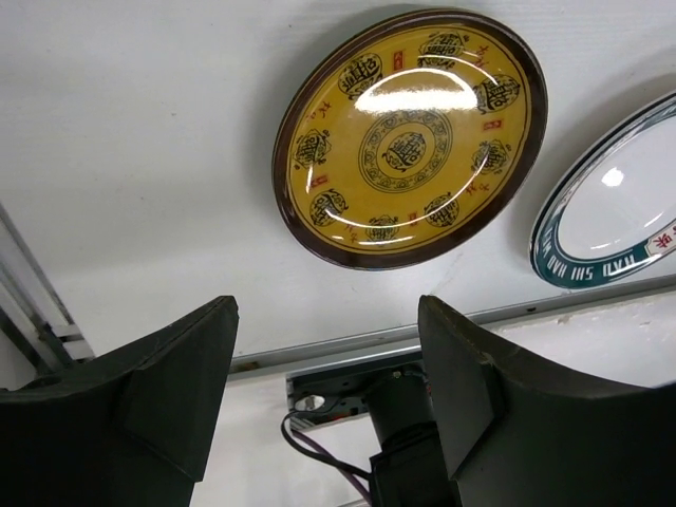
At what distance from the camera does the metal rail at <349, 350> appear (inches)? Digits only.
14.7
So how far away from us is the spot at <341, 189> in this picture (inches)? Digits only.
9.1
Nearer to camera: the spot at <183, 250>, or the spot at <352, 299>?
spot at <183, 250>
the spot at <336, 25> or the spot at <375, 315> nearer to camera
spot at <336, 25>
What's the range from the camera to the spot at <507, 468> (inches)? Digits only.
2.7
